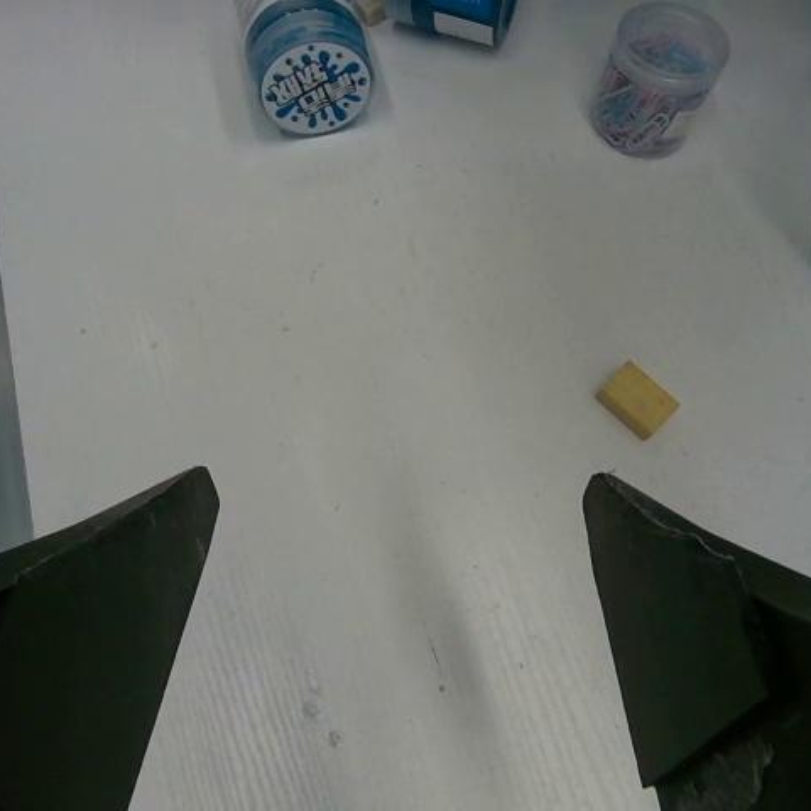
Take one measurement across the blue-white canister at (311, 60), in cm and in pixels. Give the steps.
True span ≈ 5.9 cm
Edges: (252, 72), (367, 49)
Span in the image = √((367 - 252)² + (72 - 49)²) = 117 px
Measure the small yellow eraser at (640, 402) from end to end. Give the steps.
True span ≈ 3.2 cm
Edges: (611, 377), (663, 423)
Span in the image = √((663 - 611)² + (423 - 377)²) = 69 px
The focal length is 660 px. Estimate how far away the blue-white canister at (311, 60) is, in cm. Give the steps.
Distance from the camera = focal length × true span / span in the image = 660 × 5.9 / 117 = 33.3 cm
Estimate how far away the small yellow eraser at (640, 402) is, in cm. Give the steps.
Distance from the camera = focal length × true span / span in the image = 660 × 3.2 / 69 = 30.6 cm
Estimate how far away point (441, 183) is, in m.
0.366
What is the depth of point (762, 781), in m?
0.075
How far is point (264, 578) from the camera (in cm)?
29.1
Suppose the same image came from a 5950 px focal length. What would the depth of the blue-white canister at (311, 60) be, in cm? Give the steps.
Distance from the camera = focal length × true span / span in the image = 5950 × 5.9 / 117 = 300.0 cm
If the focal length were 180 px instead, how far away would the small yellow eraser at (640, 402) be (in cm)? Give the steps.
Distance from the camera = focal length × true span / span in the image = 180 × 3.2 / 69 = 8.3 cm
